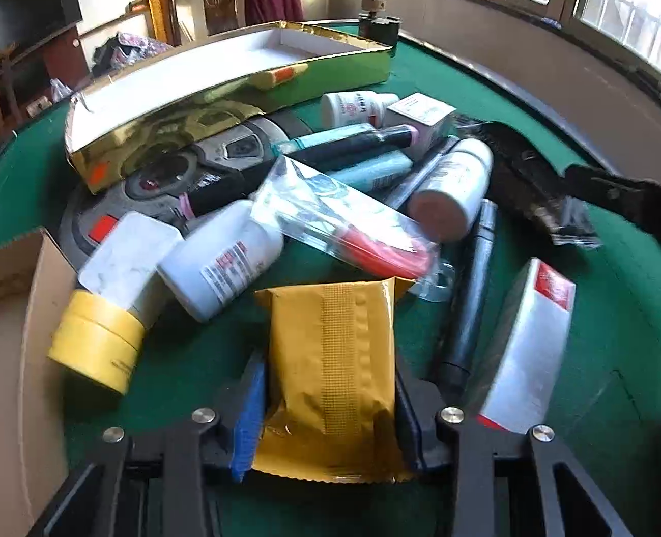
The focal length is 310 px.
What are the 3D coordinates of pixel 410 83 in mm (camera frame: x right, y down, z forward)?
(90, -208, 299)

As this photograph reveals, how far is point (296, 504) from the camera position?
9.3 cm

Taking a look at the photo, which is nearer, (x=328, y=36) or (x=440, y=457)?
(x=440, y=457)

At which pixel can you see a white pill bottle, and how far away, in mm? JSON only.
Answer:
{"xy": [223, 267], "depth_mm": 116}

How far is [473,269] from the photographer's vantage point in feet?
0.47

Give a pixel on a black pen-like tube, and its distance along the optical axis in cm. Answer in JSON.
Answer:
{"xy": [469, 298], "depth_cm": 13.4}

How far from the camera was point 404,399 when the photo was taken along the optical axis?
0.09 m

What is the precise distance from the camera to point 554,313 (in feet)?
0.36

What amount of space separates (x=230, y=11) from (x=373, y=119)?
1.07 m

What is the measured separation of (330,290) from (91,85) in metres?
0.42

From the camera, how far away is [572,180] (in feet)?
0.42

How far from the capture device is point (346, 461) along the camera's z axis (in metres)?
0.09

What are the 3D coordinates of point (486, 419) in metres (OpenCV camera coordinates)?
(0.052, 0.050, 0.086)

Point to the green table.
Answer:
(625, 288)

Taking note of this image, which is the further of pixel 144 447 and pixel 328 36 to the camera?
pixel 328 36

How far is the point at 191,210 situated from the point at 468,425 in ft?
0.49

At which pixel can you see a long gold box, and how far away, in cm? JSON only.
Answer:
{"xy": [207, 100], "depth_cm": 19.8}

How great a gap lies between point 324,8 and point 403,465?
2.01m

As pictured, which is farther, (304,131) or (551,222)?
(304,131)

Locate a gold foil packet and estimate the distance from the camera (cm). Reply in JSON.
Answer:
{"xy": [335, 374], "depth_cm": 9.1}

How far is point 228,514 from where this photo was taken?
0.289 ft

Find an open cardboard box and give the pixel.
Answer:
(24, 288)

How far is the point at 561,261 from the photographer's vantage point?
0.524 ft
